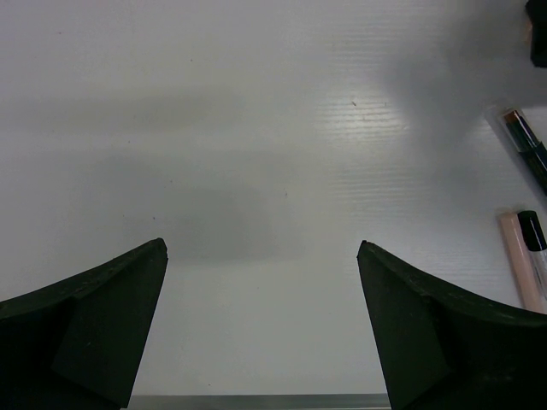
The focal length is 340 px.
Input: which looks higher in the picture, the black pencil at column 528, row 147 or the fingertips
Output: the black pencil at column 528, row 147
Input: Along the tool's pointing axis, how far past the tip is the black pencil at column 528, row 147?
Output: approx. 12.4 cm
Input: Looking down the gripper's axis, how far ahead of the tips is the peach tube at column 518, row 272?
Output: approx. 6.4 cm
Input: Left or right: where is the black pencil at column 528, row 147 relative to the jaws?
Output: right
